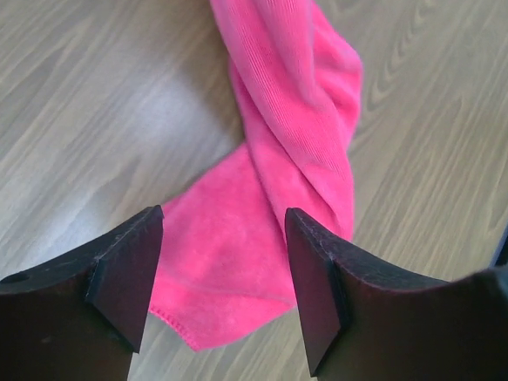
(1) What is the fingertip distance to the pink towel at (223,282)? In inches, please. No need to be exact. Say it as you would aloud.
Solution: four inches
